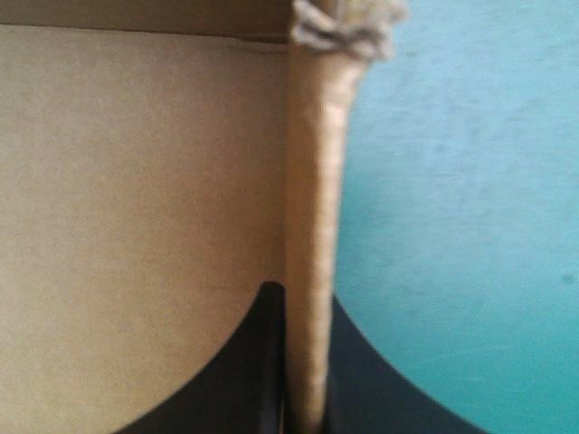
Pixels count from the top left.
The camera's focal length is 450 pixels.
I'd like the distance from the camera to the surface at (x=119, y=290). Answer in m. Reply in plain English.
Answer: The surface at (x=119, y=290) sits about 0.180 metres away.
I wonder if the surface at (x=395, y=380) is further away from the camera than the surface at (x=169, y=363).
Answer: No
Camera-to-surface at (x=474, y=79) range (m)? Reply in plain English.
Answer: Approximately 0.169 metres.
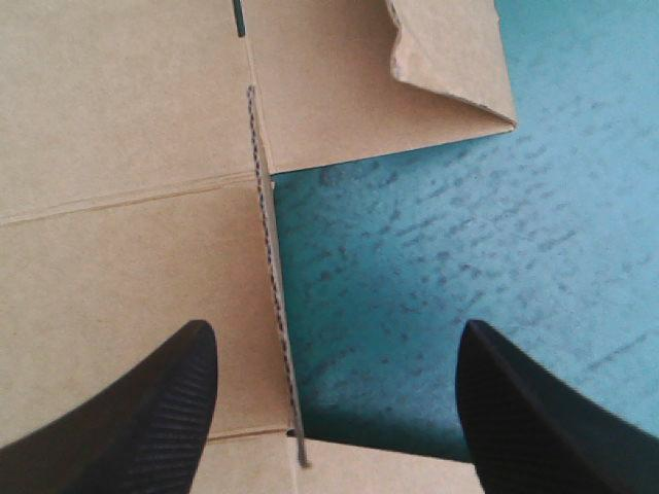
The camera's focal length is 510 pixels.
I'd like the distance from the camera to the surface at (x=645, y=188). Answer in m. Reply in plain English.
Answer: The surface at (x=645, y=188) sits about 0.198 metres away.
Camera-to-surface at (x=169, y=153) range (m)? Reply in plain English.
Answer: Approximately 0.214 metres.
